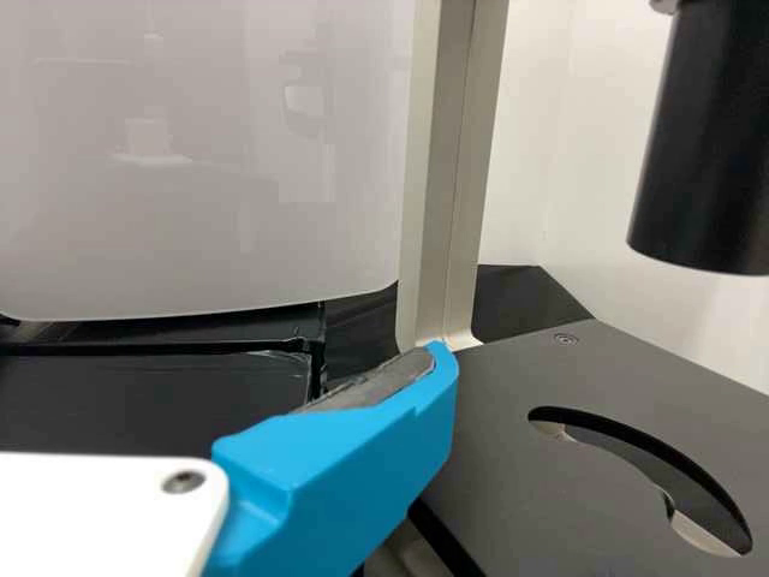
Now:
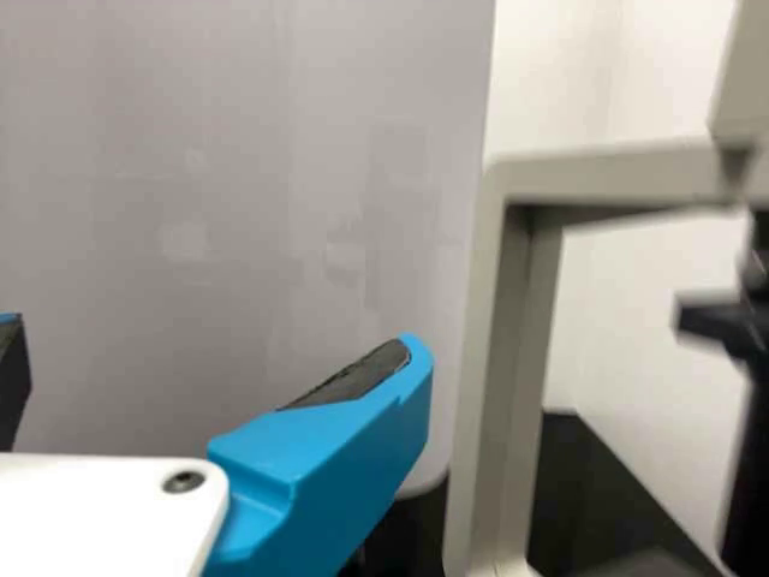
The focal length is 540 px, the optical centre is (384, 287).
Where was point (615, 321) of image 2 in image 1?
[580, 171]
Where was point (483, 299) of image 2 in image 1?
[428, 67]
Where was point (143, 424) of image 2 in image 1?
[98, 237]
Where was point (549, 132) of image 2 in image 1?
out of view
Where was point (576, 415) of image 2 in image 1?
[538, 266]
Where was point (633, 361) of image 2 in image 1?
[595, 208]
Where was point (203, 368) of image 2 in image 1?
[153, 179]
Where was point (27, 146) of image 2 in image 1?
out of view
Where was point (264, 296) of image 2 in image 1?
[210, 101]
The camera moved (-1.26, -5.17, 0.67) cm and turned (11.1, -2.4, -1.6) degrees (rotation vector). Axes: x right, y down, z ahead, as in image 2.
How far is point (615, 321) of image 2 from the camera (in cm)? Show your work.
In image 1: (580, 171)
Lens distortion: small
Corrected for the turn = (580, 171) rotated by (-11.1, 2.4, 1.6) degrees = (603, 282)
Shift in y = 282 - 321 = -39 px
Pixels from centre = 282 - 287 = -5 px
Depth = (focal length · move down - pixels from centre · move ahead) / shift = (540 · (-5.17) - (-5) · 0.67) / (-39) = (-2791.8 - (-3.35)) / (-39) = -2788.45 / (-39) = 71.5 cm
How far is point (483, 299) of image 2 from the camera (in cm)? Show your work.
In image 1: (428, 67)
Lens distortion: small
Corrected for the turn = (428, 67) rotated by (-11.1, 2.4, 1.6) degrees = (452, 182)
Shift in y = 182 - 299 = -117 px
Pixels from centre = 182 - 287 = -105 px
Depth = (focal length · move down - pixels from centre · move ahead) / shift = (540 · (-5.17) - (-105) · 0.67) / (-117) = (-2791.8 - (-70.35)) / (-117) = -2721.45 / (-117) = 23.3 cm
